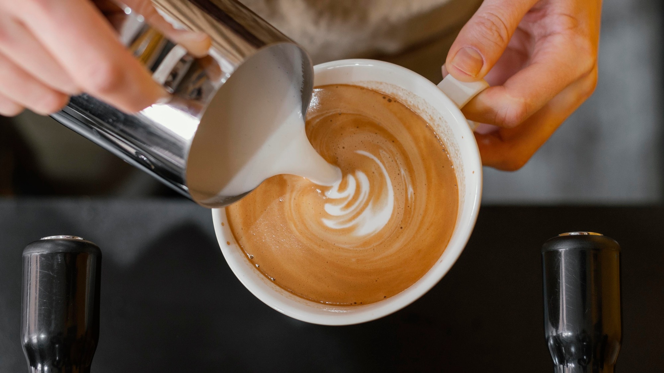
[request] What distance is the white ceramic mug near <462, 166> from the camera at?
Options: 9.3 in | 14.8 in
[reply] 9.3 in
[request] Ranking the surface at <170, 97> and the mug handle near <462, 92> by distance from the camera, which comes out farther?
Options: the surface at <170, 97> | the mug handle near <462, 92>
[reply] the mug handle near <462, 92>
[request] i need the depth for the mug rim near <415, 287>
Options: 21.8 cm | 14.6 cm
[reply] 21.8 cm
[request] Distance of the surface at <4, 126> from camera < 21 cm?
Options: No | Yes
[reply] No
